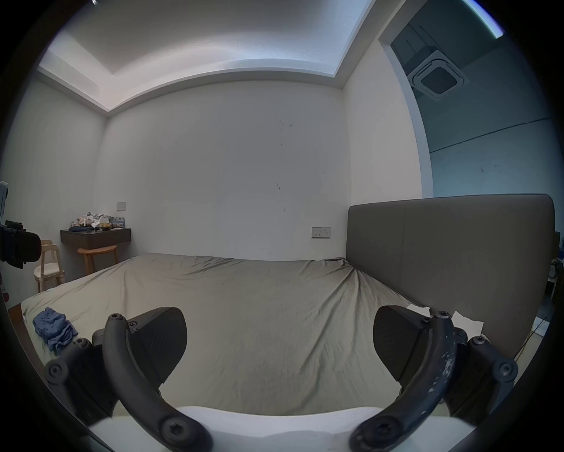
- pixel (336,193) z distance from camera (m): 1.455
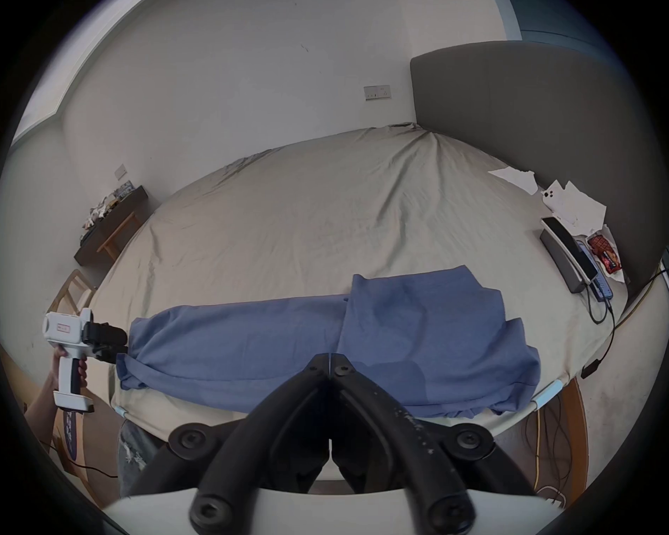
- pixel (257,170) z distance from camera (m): 0.839
